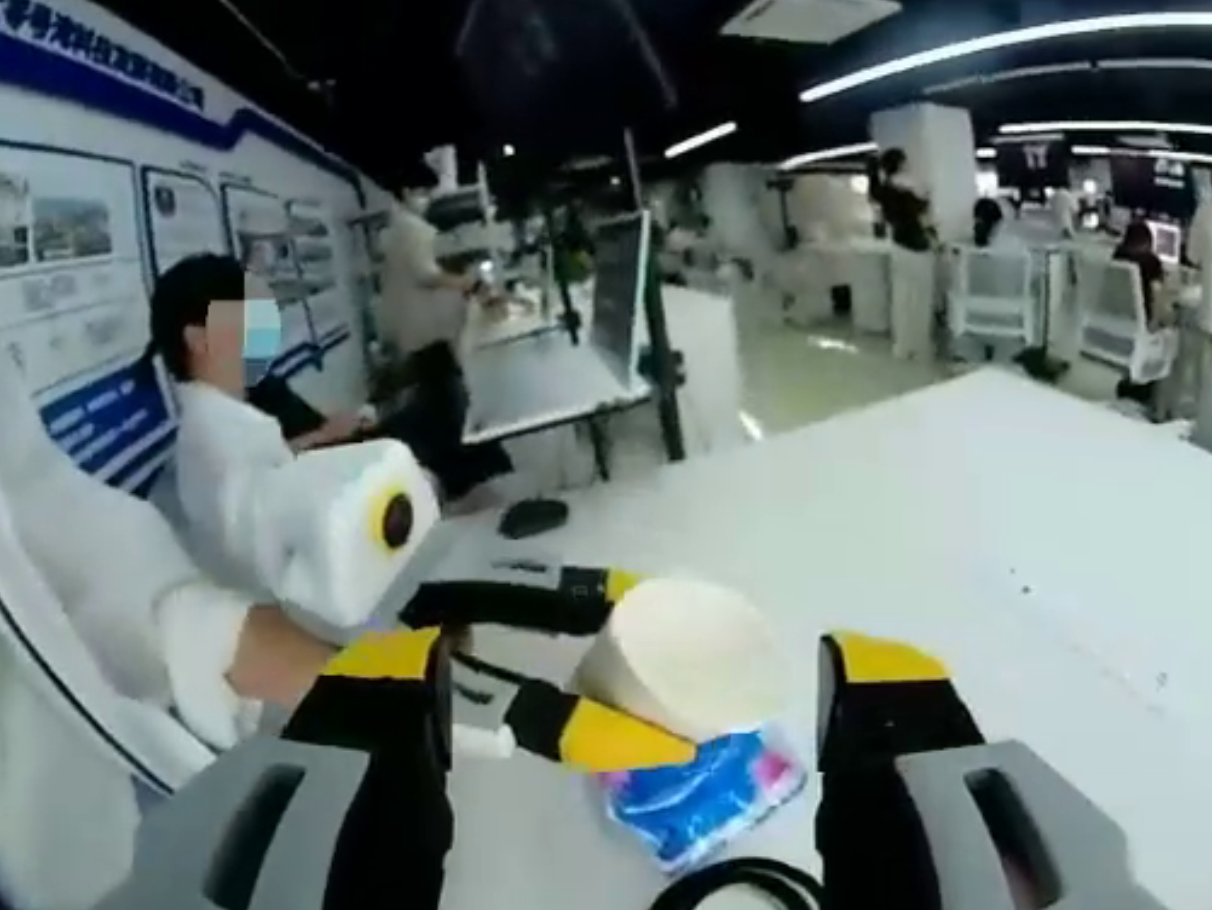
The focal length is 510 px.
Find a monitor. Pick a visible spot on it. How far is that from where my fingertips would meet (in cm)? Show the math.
Where the fingertips would meet: at (664, 617), depth ≈ 12.8 cm
Monitor: at (625, 235), depth ≈ 74.3 cm
Forward = object depth - fingertip depth = 74.3 - 12.8 = 61.5 cm
Right of the fingertips ≈ -0.6 cm
Down from the fingertips ≈ -31.5 cm
Total distance = √(forward² + right² + down²) = √(61.5² + (-0.6)² + (-31.5)²) = 69.1 cm
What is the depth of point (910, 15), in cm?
248.6
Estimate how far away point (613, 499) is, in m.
0.740
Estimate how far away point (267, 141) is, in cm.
273.1
